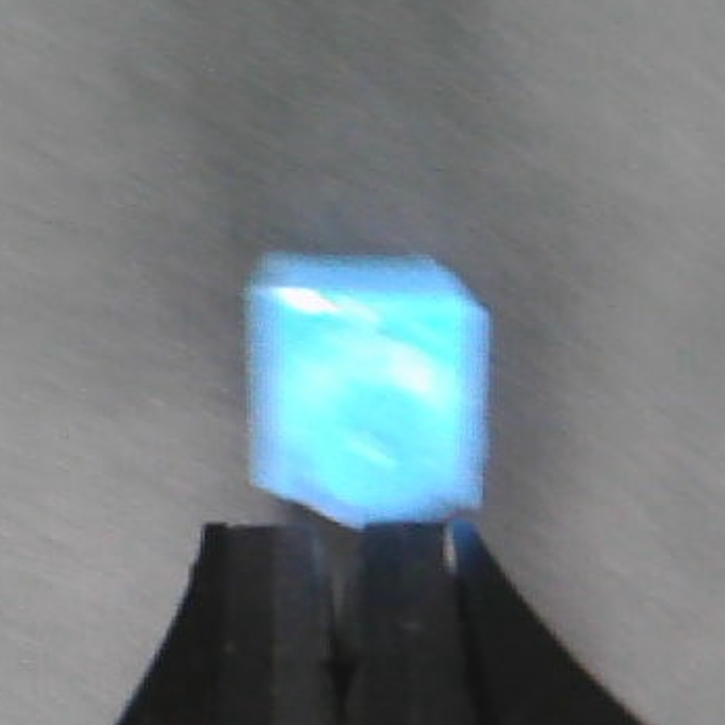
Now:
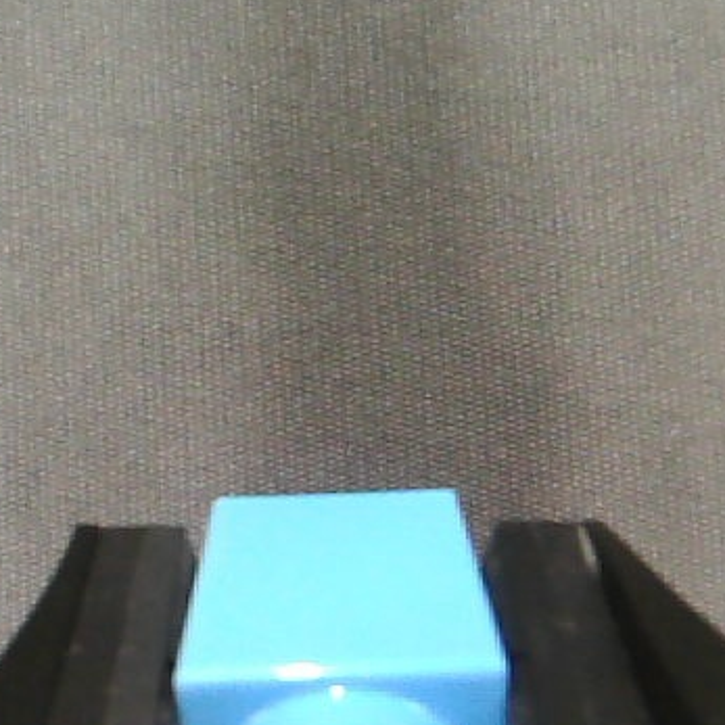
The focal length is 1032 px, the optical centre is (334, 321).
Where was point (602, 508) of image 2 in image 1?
[643, 339]
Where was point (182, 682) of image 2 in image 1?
moved
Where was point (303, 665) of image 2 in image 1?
moved
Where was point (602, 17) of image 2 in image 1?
out of view
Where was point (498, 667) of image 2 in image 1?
moved
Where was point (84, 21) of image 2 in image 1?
out of view
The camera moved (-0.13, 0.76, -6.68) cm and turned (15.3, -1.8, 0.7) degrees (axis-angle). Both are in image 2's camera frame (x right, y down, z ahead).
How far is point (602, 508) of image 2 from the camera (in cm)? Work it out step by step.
Match in image 1: (643, 339)
Lens distortion: small
Without the rotation = (643, 339) rotated by (-15.3, 1.8, -0.7) degrees = (694, 620)
Parallax in y = 620 - 508 = 112 px
Pixels from centre = 620 - 321 = 299 px
Depth = (focal length * move down - pixels from centre * move ahead) / parallax = (1032 * 0.76 - 299 * (-6.68)) / 112 = (784.32 - (-1997.32)) / 112 = 2781.64 / 112 = 24.8 cm
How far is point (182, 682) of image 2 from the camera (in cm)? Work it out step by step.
Match in image 1: it moved, so can't triangulate
Depth by eye ~ 8.3 cm
